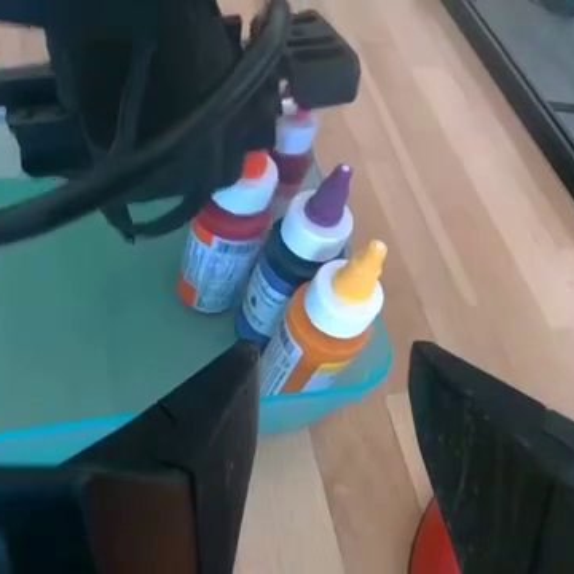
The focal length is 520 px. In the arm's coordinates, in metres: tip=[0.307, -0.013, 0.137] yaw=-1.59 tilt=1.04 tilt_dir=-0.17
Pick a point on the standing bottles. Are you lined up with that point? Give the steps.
Standing bottles: pixel (286, 255)
Going straight down, the gripper lands at: (221, 535)
Gap right in the picture: about 0.007 m
Gap up in the picture: about 0.092 m
Picture right, in the arm's axes = (cos(yaw), sin(yaw)) = (cos(-1.59), sin(-1.59)) = (-0.019, -1.000)
Picture up, in the arm's axes = (-sin(yaw), cos(yaw)) = (1.000, -0.019)
Move = gap right * picture right + gap up * picture up = 0.007 * (-0.019, -1.000) + 0.092 * (1.000, -0.019) = (0.092, -0.009) m
New position = tip + move = (0.307, -0.013) + (0.092, -0.009) = (0.399, -0.022) m
Length of the move = sqrt(0.092^2 + (-0.009)^2) = 0.092 m
Lined up (within 0.02 m)? 0.092 >= 0.02, so no
